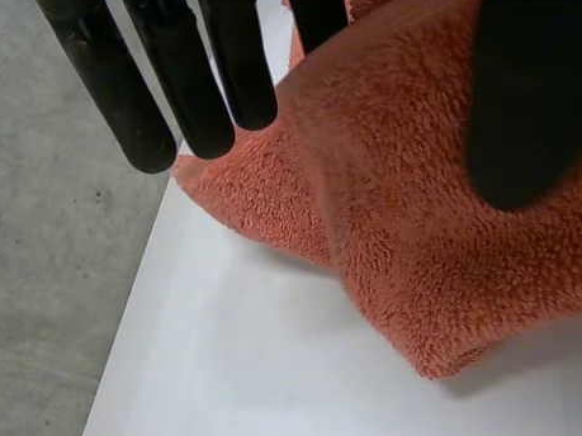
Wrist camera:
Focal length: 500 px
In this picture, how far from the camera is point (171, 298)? 17.1 inches
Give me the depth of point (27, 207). 23.0 inches
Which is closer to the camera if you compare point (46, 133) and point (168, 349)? point (168, 349)
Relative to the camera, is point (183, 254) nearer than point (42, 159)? yes
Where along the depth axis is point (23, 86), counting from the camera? 24.4 inches
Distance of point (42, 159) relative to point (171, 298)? 11.8 inches
